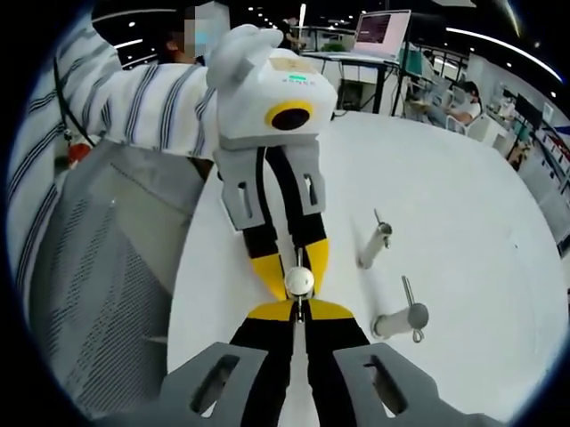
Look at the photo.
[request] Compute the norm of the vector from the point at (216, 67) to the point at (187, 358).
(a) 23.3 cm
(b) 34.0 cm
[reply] a
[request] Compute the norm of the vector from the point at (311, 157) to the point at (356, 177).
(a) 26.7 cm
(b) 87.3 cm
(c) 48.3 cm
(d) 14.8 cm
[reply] d
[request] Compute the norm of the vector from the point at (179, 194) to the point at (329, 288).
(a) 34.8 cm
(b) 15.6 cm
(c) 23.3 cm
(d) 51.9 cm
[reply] c
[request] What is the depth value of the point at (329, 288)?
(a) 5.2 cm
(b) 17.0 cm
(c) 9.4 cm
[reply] b
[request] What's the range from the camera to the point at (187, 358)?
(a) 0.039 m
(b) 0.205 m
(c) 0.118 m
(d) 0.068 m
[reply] c
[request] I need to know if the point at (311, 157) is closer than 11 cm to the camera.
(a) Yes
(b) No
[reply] b
